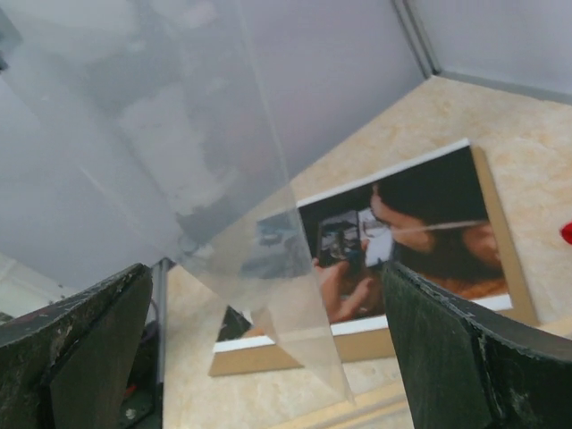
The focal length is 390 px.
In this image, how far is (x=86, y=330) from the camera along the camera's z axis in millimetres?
95

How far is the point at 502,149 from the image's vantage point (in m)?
0.538

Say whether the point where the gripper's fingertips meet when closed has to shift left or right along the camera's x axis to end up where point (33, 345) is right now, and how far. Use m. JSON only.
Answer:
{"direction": "left", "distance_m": 0.042}

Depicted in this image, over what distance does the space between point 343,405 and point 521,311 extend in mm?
194

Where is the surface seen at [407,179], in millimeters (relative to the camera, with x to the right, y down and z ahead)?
(187, -54, 600)

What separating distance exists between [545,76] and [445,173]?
0.214 m

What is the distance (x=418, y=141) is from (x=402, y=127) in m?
0.073

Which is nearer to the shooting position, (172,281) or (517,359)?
(517,359)

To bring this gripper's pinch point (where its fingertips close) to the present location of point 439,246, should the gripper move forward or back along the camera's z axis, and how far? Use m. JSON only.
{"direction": "forward", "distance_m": 0.325}

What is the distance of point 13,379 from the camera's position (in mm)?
68

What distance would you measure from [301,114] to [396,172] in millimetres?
284

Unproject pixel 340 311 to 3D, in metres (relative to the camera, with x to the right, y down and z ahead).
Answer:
(0.069, 0.122, 0.489)

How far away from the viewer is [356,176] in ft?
2.277

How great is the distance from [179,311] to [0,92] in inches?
19.93

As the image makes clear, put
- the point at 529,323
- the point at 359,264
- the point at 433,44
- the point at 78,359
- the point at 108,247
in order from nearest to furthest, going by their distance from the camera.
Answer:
the point at 78,359, the point at 529,323, the point at 359,264, the point at 433,44, the point at 108,247

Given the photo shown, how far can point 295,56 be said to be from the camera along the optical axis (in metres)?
0.774

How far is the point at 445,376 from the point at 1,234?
3.045 feet

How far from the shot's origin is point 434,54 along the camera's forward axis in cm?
80.5

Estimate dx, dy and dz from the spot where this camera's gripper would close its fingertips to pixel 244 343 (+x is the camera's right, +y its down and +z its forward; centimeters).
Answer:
(-5.1, 16.0, 39.1)

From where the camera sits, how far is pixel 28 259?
81.6 cm

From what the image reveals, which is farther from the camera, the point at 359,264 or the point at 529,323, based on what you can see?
the point at 359,264

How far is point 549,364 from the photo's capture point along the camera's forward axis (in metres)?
0.062

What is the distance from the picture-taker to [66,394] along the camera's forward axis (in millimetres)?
85

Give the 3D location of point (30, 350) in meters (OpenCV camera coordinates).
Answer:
(-0.050, 0.027, 0.073)

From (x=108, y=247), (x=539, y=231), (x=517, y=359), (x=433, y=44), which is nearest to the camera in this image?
(x=517, y=359)

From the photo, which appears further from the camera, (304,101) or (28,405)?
(304,101)

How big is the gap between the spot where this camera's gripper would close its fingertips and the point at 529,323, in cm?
31.7
